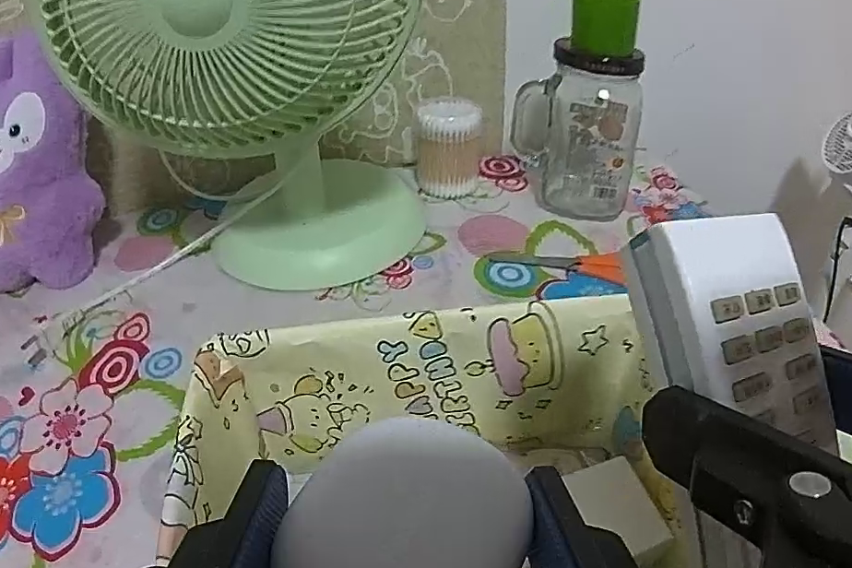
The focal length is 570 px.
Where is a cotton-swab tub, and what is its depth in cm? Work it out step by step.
Pixel: (446, 147)
Endpoints: (416, 149), (483, 147)
Span in the image = sqrt((483 - 416)^2 + (149 - 147)^2) = 67 px
Real span ≈ 5.8 cm
Distance from the camera = focal length * real span / span in the image = 570 * 5.8 / 67 = 49.3 cm
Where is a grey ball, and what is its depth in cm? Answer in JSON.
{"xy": [403, 542], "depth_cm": 9.8}
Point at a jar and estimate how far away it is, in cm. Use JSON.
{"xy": [587, 136], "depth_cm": 40.6}
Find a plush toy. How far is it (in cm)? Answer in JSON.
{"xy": [29, 164], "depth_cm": 36.6}
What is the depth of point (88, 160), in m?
0.47
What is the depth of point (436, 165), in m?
0.47
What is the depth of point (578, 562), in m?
0.08
